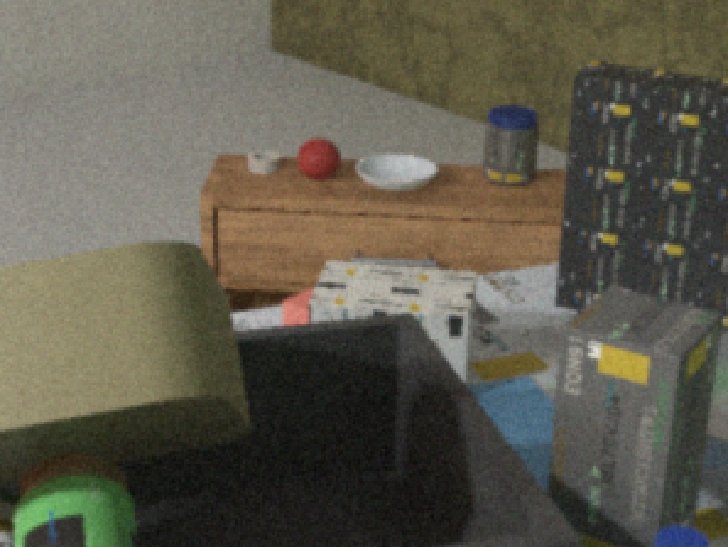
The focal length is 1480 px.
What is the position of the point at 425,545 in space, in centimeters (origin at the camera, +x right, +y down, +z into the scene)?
(4.1, 18.2, 98.6)

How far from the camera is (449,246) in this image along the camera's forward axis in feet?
6.829

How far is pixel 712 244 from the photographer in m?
1.280

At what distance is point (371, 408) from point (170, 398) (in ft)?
1.051

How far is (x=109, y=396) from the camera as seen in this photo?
752mm

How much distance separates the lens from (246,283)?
84.13 inches

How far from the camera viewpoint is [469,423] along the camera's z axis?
0.905 meters

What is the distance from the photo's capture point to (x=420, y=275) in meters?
1.220

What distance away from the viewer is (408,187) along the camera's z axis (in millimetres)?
2091

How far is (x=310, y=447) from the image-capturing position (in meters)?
1.053

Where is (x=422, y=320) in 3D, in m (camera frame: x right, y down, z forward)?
(0.046, 0.036, 1.157)

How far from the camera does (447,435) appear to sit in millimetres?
950

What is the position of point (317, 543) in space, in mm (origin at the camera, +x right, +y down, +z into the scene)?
(-31, 180, 987)
